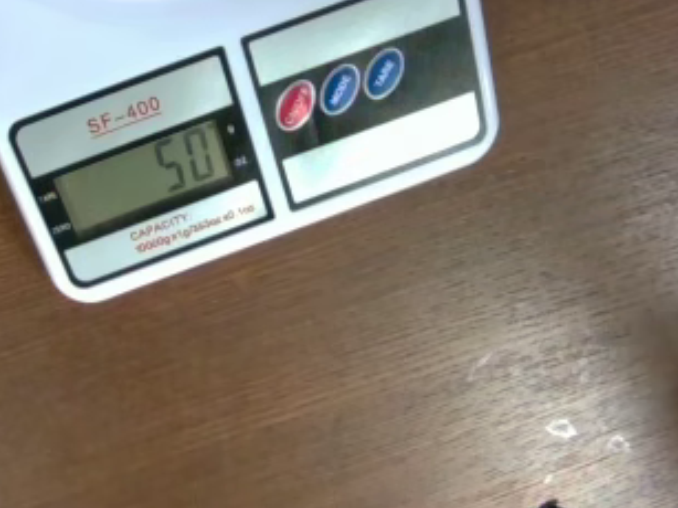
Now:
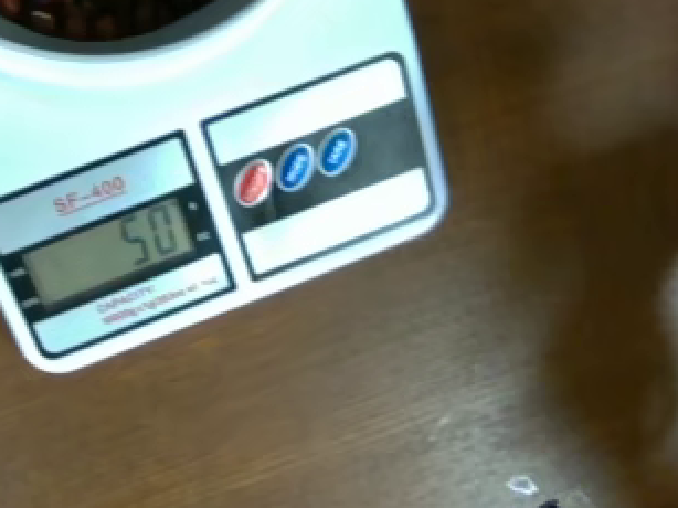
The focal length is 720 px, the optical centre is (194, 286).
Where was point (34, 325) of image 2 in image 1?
[65, 252]
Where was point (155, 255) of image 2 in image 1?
[191, 180]
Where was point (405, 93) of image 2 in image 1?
[459, 11]
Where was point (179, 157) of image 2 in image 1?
[218, 77]
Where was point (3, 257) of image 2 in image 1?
[33, 180]
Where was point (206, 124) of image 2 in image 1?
[248, 41]
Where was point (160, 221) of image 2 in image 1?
[196, 145]
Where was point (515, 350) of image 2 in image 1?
[561, 289]
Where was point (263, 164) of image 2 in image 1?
[307, 85]
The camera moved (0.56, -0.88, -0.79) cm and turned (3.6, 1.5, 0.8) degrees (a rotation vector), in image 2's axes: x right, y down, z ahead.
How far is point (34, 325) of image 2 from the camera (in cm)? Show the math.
Match in image 1: (65, 252)
Lens distortion: small
With the camera's turn undone = (65, 252) rotated by (-3.6, -1.5, -0.8) degrees = (45, 299)
Disparity in y = 299 − 325 = -26 px
Pixels from centre = 299 − 286 = 13 px
Depth = (focal length × move down − pixels from centre × move ahead) / disparity = (720 × (-0.88) − 13 × (-0.79)) / (-26) = (-633.6 − (-10.27)) / (-26) = -623.33 / (-26) = 24.0 cm
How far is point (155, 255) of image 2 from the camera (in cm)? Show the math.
Match in image 1: (191, 180)
Lens distortion: small
With the camera's turn undone = (191, 180) rotated by (-3.6, -1.5, -0.8) degrees = (171, 226)
Disparity in y = 226 − 255 = -29 px
Pixels from centre = 226 − 286 = -60 px
Depth = (focal length × move down − pixels from centre × move ahead) / disparity = (720 × (-0.88) − (-60) × (-0.79)) / (-29) = (-633.6 − 47.4) / (-29) = -681 / (-29) = 23.5 cm
